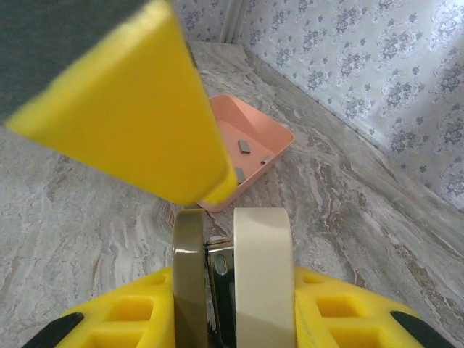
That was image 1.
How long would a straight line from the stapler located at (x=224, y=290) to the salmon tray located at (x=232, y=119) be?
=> 0.384 meters
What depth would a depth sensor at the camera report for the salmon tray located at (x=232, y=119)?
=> 0.442 meters
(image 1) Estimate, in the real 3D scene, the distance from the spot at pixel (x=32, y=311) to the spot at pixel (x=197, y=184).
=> 0.205 meters
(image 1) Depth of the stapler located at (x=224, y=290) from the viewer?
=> 0.076 meters
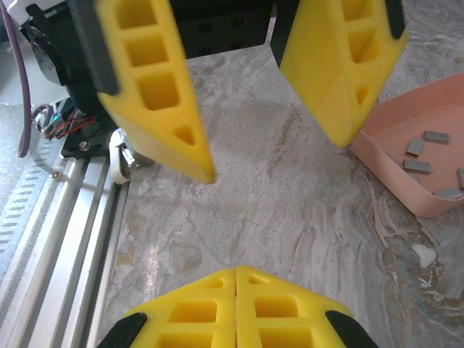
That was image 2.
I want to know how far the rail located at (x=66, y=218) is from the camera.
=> 0.318 meters
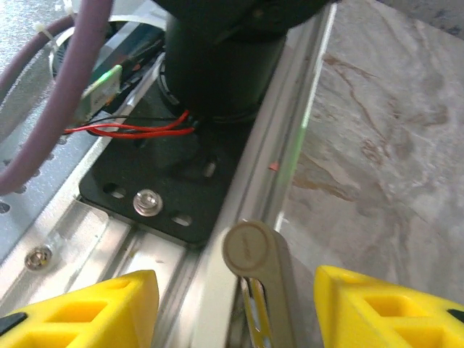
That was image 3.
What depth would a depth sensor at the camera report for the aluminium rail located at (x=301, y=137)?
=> 0.197 meters
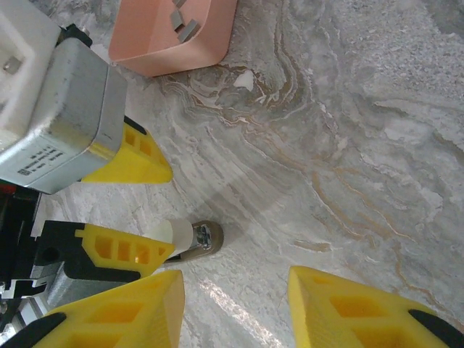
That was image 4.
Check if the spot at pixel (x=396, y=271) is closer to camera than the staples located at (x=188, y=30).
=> yes
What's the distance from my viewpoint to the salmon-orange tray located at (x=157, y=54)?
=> 0.253 meters
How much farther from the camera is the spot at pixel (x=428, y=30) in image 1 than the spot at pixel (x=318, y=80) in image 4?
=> 0.250 meters
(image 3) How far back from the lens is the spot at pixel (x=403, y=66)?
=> 0.276 meters
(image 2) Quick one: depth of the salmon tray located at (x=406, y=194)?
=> 0.269 meters
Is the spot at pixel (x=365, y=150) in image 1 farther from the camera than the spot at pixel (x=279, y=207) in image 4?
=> yes
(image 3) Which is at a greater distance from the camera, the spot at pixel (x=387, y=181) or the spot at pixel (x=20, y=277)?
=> the spot at pixel (x=387, y=181)
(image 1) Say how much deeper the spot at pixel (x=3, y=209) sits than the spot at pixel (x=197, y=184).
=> 0.175 meters
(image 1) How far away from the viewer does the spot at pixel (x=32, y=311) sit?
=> 0.194 meters
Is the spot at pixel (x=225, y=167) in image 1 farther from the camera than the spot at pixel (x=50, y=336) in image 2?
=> no
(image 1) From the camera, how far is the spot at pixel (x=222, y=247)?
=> 0.079 meters
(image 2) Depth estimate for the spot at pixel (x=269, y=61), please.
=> 0.475 meters
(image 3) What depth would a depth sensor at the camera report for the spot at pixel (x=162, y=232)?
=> 0.136 meters
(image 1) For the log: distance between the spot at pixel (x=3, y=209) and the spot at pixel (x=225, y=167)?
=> 0.264 meters
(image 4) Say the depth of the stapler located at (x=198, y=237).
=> 0.208 meters
